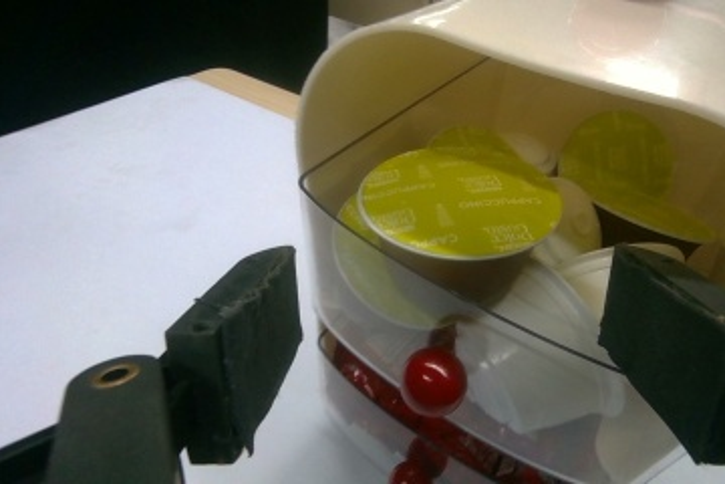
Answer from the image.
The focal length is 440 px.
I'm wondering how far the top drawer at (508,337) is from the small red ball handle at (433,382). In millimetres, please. 21 millimetres
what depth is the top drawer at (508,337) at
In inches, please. 4.1 inches
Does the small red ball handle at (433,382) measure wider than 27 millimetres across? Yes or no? No
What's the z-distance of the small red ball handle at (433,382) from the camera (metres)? 0.107 metres
